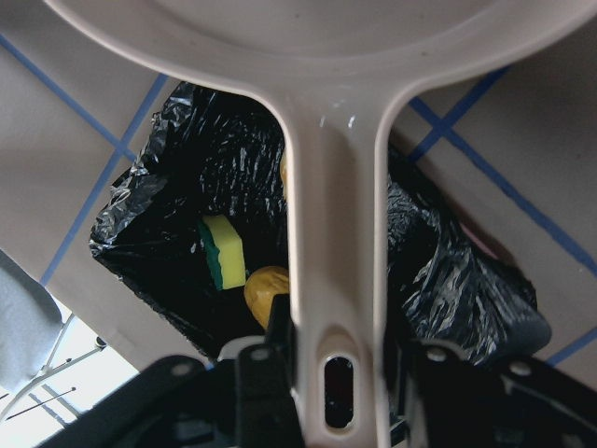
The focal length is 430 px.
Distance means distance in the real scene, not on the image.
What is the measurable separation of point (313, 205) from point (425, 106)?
0.276 m

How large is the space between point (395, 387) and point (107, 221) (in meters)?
0.369

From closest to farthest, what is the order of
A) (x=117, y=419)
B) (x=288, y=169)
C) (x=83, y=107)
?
(x=117, y=419)
(x=288, y=169)
(x=83, y=107)

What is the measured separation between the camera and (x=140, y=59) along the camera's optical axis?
5.41 inches

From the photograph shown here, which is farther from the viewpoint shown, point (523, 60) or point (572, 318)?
point (572, 318)

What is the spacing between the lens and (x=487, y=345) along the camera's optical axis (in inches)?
14.52

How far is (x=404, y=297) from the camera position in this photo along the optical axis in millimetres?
384

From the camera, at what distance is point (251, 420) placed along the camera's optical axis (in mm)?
84

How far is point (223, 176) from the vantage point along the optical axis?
433mm

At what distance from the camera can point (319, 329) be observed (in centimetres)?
14.1

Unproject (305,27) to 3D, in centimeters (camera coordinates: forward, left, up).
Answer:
(17.2, -0.1, 7.8)

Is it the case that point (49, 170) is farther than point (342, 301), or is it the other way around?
point (49, 170)

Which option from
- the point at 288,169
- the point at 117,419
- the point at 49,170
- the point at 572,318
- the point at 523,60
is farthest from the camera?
the point at 49,170

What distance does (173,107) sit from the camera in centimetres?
39.1

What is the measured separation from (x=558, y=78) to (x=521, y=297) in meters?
0.180

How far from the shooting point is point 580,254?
37.9cm

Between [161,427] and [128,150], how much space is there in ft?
1.400

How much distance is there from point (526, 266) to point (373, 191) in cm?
31.9

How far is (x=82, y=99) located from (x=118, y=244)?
6.84 inches

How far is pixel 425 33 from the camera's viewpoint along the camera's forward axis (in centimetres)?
16.6

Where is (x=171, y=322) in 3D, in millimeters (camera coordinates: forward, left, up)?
(427, 130, -98)

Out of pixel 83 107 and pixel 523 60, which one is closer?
pixel 523 60

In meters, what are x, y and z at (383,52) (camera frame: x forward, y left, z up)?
(0.167, -0.031, 0.066)
